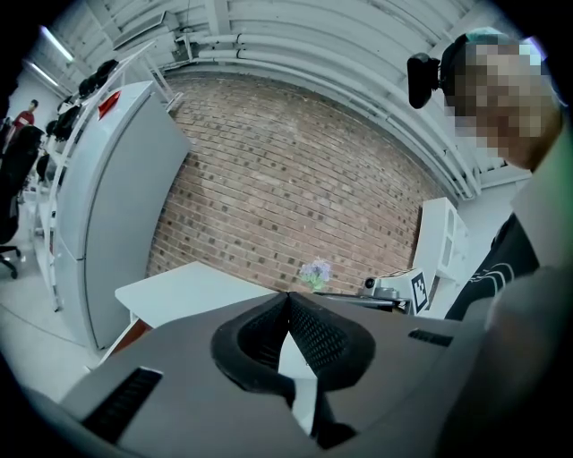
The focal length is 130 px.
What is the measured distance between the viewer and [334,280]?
985mm

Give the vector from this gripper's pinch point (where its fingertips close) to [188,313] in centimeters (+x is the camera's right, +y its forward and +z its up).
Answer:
(-37.6, 27.6, -26.9)

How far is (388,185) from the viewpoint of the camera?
1096 millimetres

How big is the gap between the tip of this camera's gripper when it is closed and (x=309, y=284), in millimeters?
606

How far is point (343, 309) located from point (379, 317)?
0.022 meters

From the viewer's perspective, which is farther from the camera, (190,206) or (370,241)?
(370,241)

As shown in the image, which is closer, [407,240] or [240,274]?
[240,274]

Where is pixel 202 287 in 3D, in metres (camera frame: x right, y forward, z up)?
(-0.435, 0.597, -0.312)

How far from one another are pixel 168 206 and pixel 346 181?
144.2cm

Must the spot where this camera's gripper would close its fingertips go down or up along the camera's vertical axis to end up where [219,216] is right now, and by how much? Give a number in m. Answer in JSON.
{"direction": "up", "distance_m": 0.133}

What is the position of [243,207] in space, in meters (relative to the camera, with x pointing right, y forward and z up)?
(-0.305, 0.921, 0.136)

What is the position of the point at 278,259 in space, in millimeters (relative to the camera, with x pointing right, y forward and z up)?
(-59, 937, -231)

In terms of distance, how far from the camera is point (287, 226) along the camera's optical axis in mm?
955

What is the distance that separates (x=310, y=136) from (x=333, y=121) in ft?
1.131

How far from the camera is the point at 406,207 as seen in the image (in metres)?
1.119

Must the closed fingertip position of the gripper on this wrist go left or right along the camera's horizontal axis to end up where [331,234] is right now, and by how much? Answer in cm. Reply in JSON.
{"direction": "right", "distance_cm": 32.9}

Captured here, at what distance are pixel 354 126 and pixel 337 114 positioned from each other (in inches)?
7.80

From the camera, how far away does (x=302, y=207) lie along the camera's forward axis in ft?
3.198

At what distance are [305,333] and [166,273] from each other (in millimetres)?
780

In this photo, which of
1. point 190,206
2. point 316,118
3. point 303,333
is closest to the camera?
point 303,333

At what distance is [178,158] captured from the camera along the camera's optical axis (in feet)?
2.432

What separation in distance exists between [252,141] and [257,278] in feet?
3.433

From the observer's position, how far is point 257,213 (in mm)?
932

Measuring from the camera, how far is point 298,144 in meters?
0.994

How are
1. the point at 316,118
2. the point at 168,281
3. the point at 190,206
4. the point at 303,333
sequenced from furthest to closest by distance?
1. the point at 316,118
2. the point at 190,206
3. the point at 168,281
4. the point at 303,333

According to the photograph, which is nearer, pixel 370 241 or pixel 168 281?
pixel 168 281

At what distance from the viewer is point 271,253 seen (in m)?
0.933
